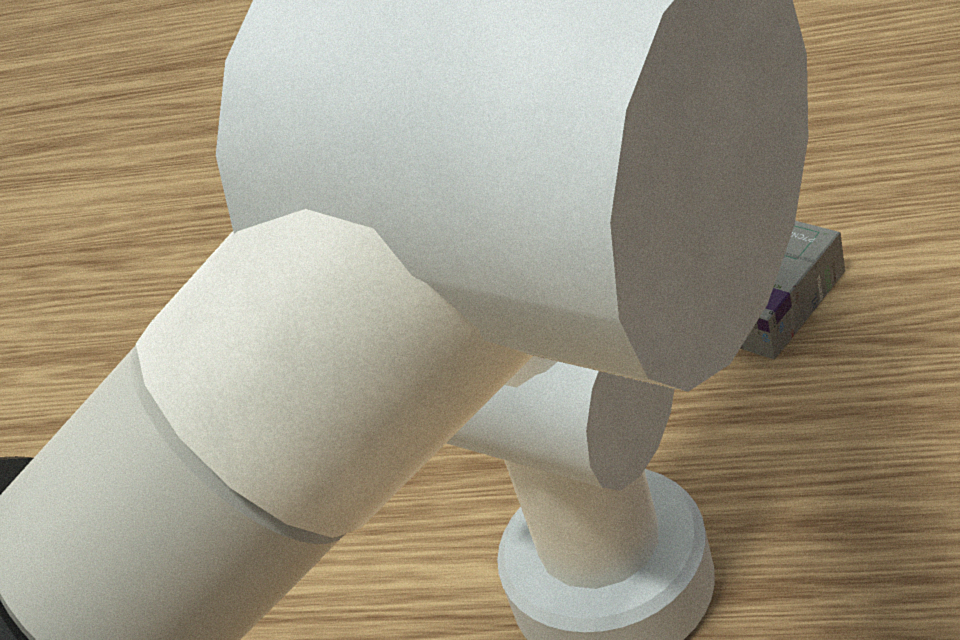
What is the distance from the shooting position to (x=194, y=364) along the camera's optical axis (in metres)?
0.242

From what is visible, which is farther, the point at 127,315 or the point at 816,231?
the point at 127,315

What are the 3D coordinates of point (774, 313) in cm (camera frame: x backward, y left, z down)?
(-71.7, -14.4, -0.3)

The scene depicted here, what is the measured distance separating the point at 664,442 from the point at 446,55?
50.8 cm

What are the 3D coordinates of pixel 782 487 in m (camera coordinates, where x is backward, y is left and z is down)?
(-0.670, -0.138, 0.076)

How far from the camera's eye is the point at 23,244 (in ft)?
3.256

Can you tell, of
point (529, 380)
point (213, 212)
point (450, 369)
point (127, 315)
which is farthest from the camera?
point (213, 212)

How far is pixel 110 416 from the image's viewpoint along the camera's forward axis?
25.1 cm

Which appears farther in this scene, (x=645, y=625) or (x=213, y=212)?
(x=213, y=212)

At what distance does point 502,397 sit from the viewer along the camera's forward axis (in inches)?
21.25

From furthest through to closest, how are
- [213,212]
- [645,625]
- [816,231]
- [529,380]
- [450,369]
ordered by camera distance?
[213,212] → [816,231] → [645,625] → [529,380] → [450,369]

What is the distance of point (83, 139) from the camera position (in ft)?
3.543

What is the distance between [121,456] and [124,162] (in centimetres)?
82.6

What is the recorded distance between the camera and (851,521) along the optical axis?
646 millimetres

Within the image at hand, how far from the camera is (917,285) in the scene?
29.33 inches

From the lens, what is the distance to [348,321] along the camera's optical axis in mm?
233

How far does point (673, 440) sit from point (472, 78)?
0.511m

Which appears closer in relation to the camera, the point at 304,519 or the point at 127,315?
the point at 304,519

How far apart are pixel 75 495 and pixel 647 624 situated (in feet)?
1.269

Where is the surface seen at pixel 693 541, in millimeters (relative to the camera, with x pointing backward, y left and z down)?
(-615, -89, 93)

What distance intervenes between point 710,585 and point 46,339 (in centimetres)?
46.9

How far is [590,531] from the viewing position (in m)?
0.587

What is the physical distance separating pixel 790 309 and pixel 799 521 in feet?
0.400
